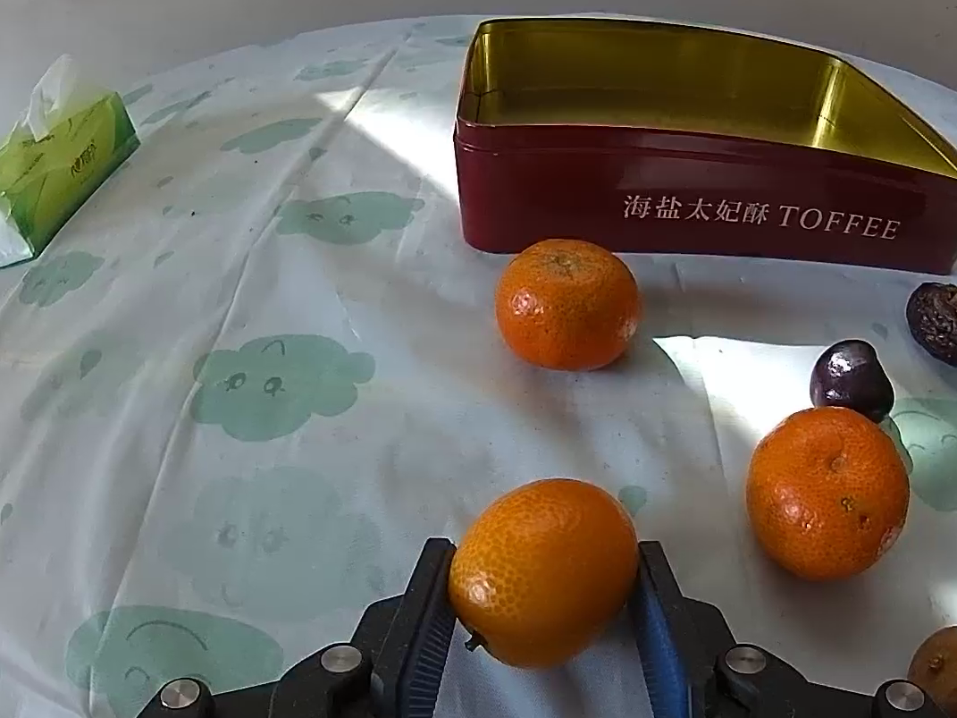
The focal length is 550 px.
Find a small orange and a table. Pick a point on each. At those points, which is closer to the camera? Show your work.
Small orange: pixel (542, 572), depth ≈ 9.5 cm
Table: pixel (90, 432), depth ≈ 14.8 cm
Comparison: 9.5 < 14.8
Closer to the camera: small orange
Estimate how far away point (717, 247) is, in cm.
19.4
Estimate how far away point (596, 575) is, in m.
0.097
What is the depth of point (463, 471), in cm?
14.4
